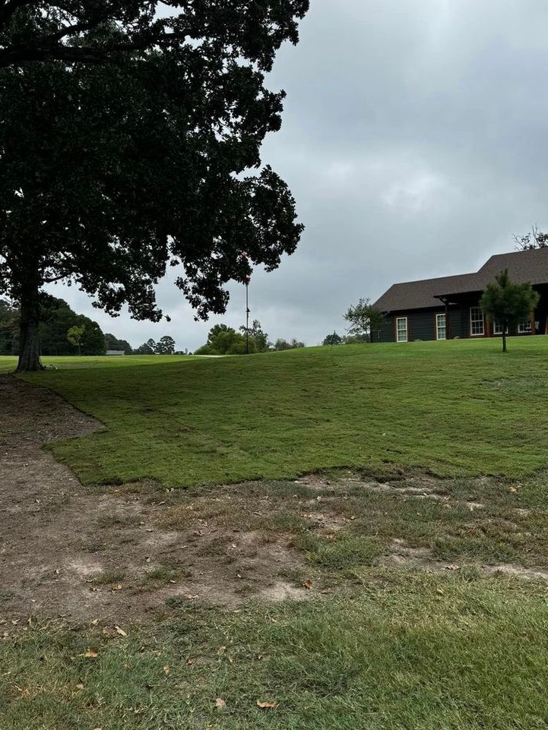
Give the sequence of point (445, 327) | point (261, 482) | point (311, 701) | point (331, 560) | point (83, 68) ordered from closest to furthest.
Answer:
point (311, 701) → point (331, 560) → point (261, 482) → point (83, 68) → point (445, 327)

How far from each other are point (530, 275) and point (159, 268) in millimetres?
25016

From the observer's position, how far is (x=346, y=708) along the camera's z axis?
8.68ft

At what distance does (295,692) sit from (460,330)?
3467 centimetres

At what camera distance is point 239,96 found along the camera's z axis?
12.7 meters

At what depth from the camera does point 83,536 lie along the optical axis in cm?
516

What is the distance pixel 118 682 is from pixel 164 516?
111 inches

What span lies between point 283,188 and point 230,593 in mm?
12854

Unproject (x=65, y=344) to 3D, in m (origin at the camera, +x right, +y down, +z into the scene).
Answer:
(-30.84, -3.08, 78.99)

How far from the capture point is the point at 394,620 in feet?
11.4

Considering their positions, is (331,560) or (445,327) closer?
(331,560)

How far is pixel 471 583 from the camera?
4.07m

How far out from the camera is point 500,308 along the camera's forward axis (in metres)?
19.4

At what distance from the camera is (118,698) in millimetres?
2751

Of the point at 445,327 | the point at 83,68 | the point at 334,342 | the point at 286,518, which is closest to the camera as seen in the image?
the point at 286,518

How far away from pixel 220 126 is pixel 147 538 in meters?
11.7

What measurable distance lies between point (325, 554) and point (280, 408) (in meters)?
7.16

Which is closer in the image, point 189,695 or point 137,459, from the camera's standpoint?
point 189,695

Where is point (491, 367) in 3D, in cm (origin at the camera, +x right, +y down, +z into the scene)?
(618, 5, 1556)

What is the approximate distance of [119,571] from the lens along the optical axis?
4.36 metres

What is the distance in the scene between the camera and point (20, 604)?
385 centimetres

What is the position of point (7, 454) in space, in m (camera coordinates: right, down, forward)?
(-4.32, 1.45, 8.70)
